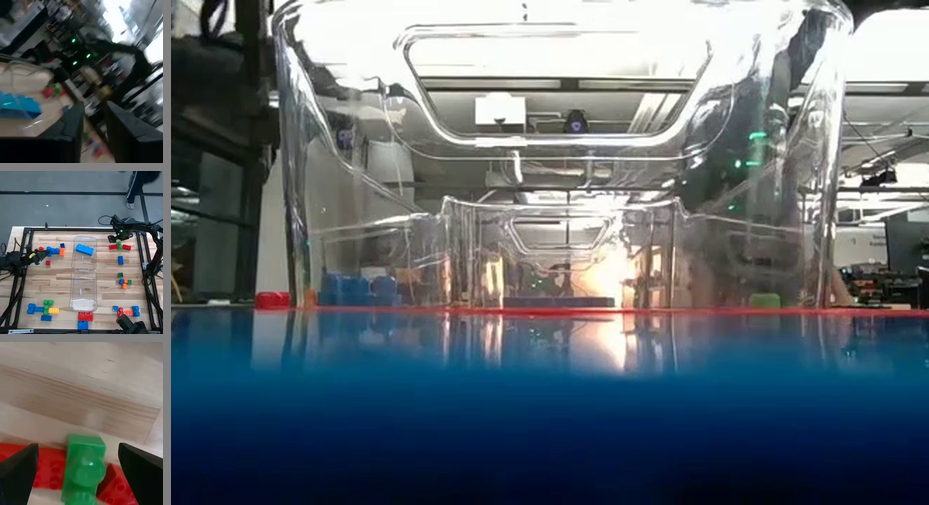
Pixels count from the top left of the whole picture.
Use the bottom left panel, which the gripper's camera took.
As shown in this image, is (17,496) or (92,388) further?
(92,388)

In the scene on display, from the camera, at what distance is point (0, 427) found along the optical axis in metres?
0.132

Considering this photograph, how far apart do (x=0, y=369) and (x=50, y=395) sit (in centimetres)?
4.7

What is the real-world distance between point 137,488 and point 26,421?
103 millimetres

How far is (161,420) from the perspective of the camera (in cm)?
14.8

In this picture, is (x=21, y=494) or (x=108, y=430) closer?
(x=21, y=494)

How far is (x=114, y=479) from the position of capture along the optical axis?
0.462 ft

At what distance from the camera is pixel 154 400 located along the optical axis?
5.58 inches

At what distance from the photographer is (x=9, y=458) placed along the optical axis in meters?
0.077

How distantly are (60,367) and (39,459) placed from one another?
8.2 cm

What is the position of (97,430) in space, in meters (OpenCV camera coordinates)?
(0.015, 0.006, 0.144)

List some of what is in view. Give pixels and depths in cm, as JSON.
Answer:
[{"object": "green block", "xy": [85, 465], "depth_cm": 11.7}]

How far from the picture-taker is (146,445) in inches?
6.07

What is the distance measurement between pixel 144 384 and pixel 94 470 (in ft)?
0.286

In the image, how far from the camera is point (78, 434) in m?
0.143

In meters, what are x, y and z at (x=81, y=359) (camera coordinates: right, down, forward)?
(0.000, -0.054, 0.124)

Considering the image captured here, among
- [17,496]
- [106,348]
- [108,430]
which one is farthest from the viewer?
[108,430]

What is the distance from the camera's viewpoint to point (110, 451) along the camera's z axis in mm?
152
